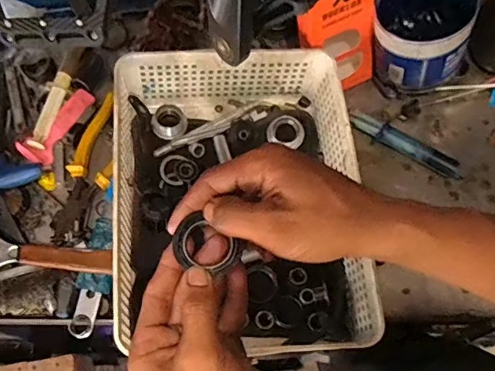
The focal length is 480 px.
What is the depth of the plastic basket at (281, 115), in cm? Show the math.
Endpoints: (252, 50), (252, 360)
Actual span ≈ 34.0 cm
Span in the image = 360 - 50 = 310 px
Distance = focal length * actual span / span in the image = 480 * 34.0 / 310 = 52.6 cm
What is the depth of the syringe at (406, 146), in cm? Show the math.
Endpoints: (350, 116), (462, 174)
Actual span ≈ 15.1 cm
Span in the image = sqrt((462 - 350)^2 + (174 - 116)^2) = 126 px
Distance = focal length * actual span / span in the image = 480 * 15.1 / 126 = 57.5 cm
